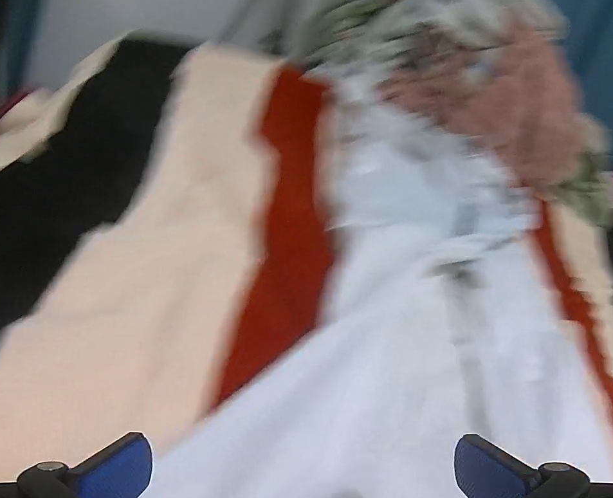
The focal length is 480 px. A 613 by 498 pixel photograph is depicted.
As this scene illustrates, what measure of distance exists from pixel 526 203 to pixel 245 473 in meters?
0.576

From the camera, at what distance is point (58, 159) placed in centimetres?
30.9

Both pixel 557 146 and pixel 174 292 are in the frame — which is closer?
pixel 174 292

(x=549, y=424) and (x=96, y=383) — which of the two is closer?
(x=96, y=383)

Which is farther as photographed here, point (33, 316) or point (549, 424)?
point (549, 424)

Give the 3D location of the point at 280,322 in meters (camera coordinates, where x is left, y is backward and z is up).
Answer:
(0.016, -0.299, -0.046)

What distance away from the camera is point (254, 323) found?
0.948ft

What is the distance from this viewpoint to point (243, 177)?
413mm

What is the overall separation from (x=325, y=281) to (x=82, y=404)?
0.195 metres

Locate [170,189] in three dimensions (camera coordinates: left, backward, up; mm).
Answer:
(103, -354, 47)

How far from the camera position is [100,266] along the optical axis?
0.264 metres

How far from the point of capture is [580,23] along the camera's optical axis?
4.915 ft

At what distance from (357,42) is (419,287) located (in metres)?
1.101

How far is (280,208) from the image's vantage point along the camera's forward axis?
396 mm

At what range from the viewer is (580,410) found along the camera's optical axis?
0.339m

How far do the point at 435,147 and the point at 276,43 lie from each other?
102.6cm

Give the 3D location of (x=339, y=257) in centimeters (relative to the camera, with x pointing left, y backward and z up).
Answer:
(-2.6, -37.4, -0.6)

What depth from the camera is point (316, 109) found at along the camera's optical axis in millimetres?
600

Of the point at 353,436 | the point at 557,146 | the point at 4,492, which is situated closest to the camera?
the point at 4,492

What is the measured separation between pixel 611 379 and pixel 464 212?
269 millimetres

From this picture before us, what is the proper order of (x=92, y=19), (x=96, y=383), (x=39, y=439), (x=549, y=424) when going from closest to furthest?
(x=39, y=439) → (x=96, y=383) → (x=549, y=424) → (x=92, y=19)

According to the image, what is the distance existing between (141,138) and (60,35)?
1.595 m

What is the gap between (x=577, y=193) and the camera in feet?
4.511
